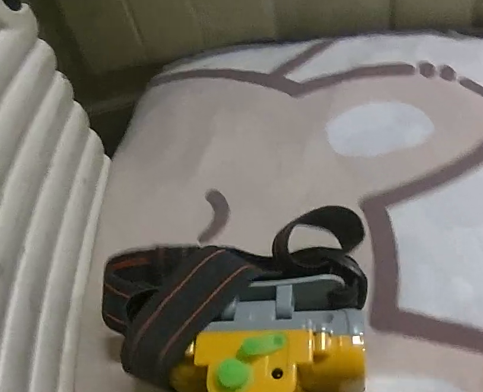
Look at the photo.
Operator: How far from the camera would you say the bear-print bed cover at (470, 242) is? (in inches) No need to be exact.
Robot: 8
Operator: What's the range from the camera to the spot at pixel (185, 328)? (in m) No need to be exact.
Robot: 0.13
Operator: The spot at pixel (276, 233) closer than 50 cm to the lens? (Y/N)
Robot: Y.
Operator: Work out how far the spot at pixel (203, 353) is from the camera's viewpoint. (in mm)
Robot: 123
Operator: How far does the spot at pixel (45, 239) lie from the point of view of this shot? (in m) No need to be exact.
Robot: 0.19
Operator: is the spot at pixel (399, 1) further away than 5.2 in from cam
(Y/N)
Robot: Y.
